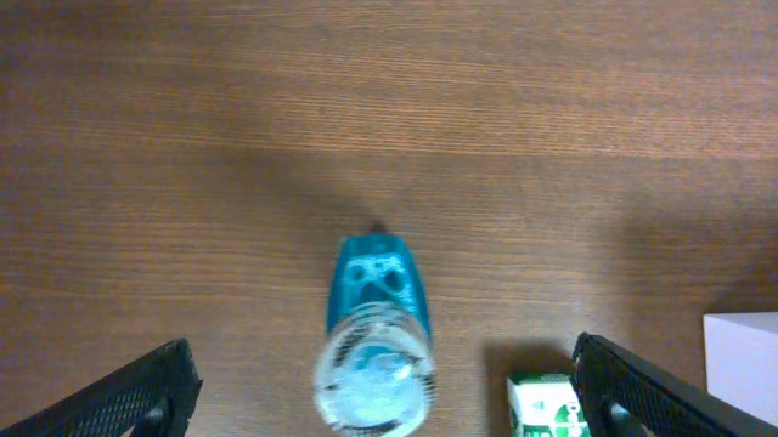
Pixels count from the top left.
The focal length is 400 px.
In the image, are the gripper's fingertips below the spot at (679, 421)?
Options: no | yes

no

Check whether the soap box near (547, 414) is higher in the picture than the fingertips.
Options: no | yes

no

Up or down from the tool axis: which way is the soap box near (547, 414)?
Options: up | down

down

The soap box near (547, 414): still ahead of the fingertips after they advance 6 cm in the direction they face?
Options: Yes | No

Yes

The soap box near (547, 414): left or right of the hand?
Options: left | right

right

